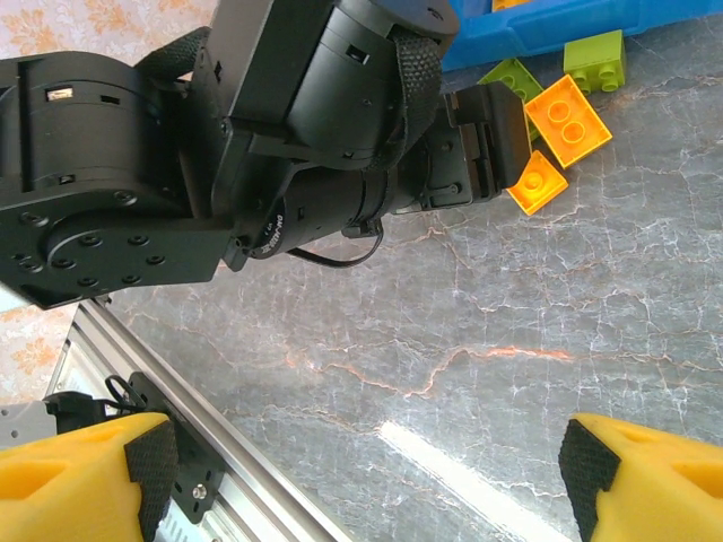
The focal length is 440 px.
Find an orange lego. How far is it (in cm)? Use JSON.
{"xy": [566, 119], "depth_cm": 27.4}
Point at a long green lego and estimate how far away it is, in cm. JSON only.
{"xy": [593, 59], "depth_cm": 26.8}
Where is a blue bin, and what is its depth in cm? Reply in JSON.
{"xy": [538, 27], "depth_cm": 27.6}
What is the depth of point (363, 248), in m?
0.382
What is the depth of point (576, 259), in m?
0.283
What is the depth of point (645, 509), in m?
0.067
